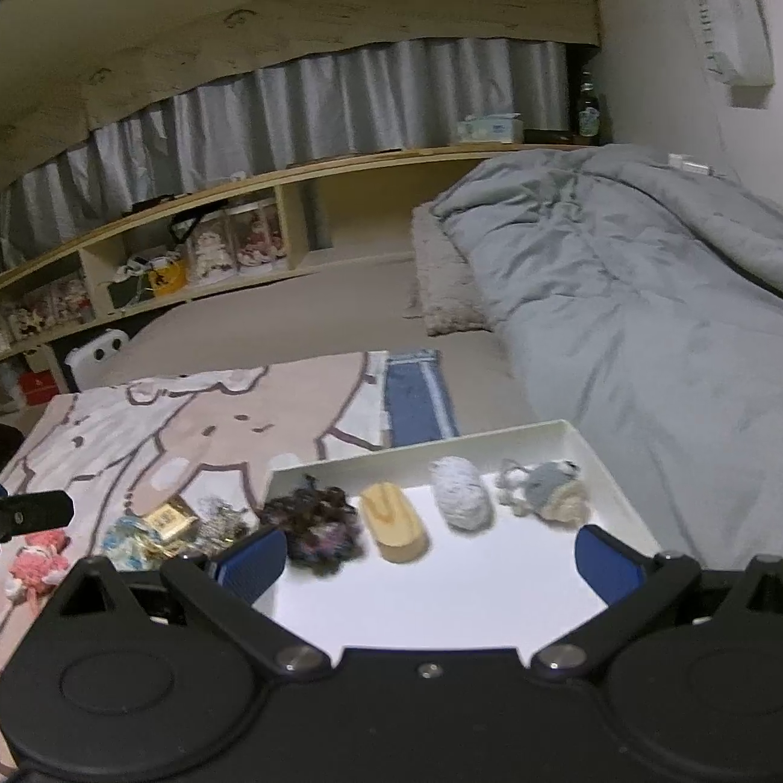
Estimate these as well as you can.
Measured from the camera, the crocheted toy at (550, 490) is 0.385 m away.
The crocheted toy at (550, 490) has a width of 0.050 m.
